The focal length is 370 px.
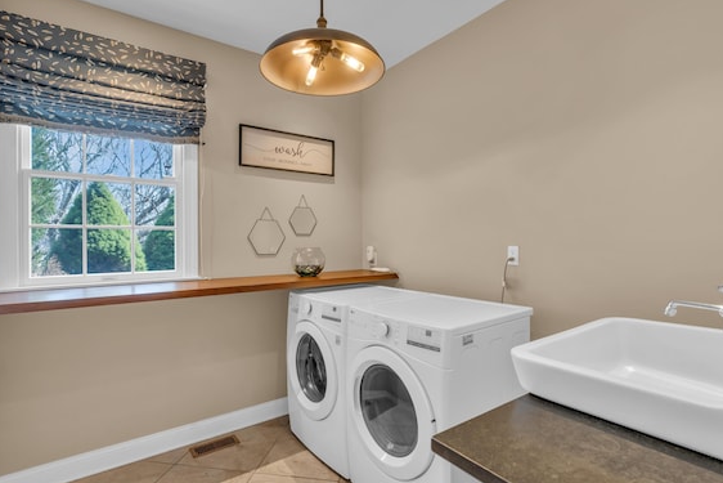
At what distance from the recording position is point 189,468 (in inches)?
79.6

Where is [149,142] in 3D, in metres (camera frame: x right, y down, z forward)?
(-1.33, -0.62, 2.29)

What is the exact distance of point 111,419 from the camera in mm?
2044

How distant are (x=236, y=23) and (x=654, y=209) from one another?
7.93 feet

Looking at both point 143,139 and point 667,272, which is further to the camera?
point 143,139

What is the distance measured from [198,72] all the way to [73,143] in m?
0.83

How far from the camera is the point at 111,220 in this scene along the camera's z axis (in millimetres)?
2168

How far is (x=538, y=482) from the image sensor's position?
24.5 inches

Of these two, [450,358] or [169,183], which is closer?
[450,358]

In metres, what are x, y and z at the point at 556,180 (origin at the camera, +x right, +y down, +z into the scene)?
(0.98, -0.30, 1.86)

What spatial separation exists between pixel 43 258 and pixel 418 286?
88.1 inches

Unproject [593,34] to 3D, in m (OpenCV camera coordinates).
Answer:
(1.08, -0.96, 1.72)

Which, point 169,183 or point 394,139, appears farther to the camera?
point 394,139

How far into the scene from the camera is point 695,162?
1.44 meters

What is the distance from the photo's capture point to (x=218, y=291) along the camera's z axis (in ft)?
6.62

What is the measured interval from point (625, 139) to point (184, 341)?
2.59m

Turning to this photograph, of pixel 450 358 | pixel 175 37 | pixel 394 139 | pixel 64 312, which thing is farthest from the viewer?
pixel 394 139

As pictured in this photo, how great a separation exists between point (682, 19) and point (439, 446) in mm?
1847

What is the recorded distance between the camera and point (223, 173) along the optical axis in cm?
243

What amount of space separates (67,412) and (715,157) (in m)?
3.18

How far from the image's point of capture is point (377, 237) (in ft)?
9.81

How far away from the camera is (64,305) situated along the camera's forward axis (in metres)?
1.60

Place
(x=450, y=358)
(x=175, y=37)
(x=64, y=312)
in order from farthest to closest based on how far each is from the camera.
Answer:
(x=175, y=37) > (x=64, y=312) > (x=450, y=358)
